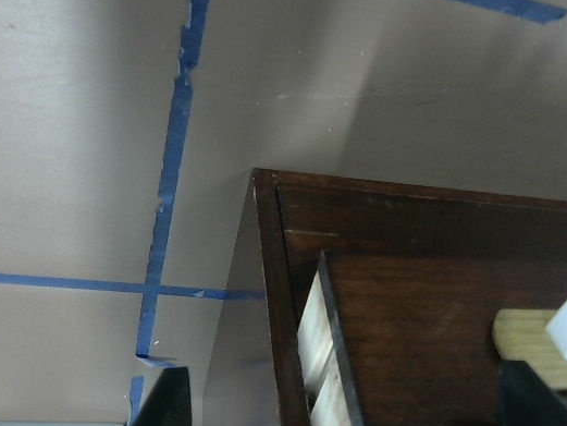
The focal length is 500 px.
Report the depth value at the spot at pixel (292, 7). 9.4 inches.
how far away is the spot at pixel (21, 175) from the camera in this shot 11.3 inches.
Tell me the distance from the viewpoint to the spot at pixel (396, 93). 10.8 inches.
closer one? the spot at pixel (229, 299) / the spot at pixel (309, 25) The spot at pixel (309, 25).
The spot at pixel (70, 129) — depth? 10.6 inches.
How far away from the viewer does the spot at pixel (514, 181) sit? 12.9 inches.
